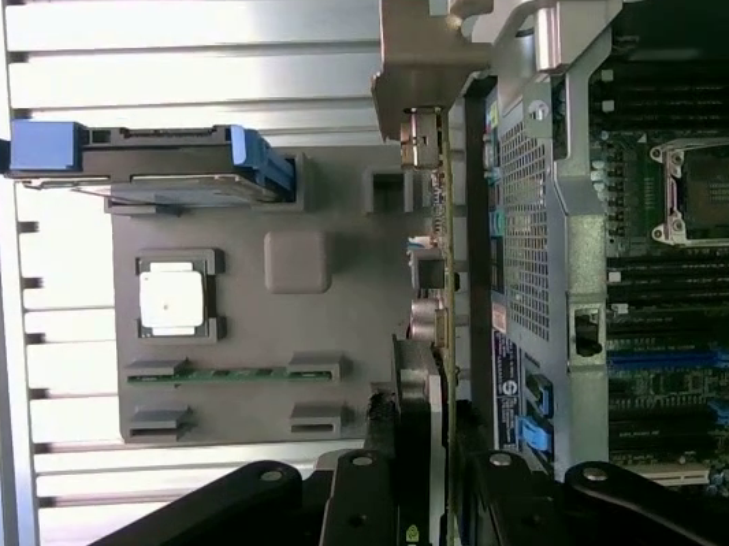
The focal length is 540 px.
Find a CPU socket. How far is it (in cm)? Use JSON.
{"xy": [721, 181], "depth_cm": 37.5}
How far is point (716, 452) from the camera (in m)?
0.38
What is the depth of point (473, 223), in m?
0.38
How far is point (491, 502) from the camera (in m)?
0.09
